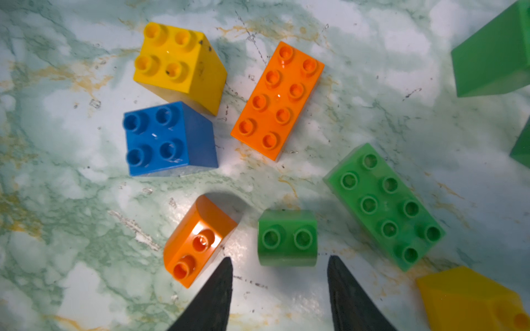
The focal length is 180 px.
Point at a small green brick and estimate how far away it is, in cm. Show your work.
Pixel: (367, 185)
Edges: (363, 225), (407, 187)
Span in the image = √((407 − 363)² + (225 − 187)²) = 58 px
Actual span ≈ 3.2 cm
Depth = focal length × actual span ÷ span in the image = 180 × 3.2 ÷ 58 = 9.9 cm
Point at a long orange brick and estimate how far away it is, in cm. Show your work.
Pixel: (273, 108)
Edges: (252, 148), (303, 52)
Span in the image = √((303 − 252)² + (148 − 52)²) = 109 px
Actual span ≈ 6.3 cm
Depth = focal length × actual span ÷ span in the image = 180 × 6.3 ÷ 109 = 10.4 cm
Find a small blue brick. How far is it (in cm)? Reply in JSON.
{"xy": [168, 132], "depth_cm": 9.5}
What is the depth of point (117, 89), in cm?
14.0
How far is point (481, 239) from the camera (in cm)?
11.9
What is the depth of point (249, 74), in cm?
13.6
